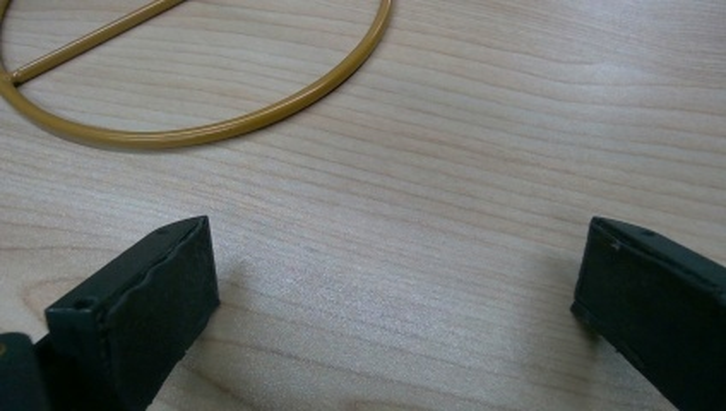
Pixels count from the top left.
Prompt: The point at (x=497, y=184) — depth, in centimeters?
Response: 12.5 cm

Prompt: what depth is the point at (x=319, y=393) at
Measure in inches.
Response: 3.8 in

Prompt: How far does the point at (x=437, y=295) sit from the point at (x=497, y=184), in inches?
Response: 1.7 in

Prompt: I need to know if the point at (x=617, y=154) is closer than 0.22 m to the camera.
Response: yes

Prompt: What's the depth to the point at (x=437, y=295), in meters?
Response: 0.108 m

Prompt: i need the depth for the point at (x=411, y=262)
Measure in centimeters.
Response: 11.3 cm

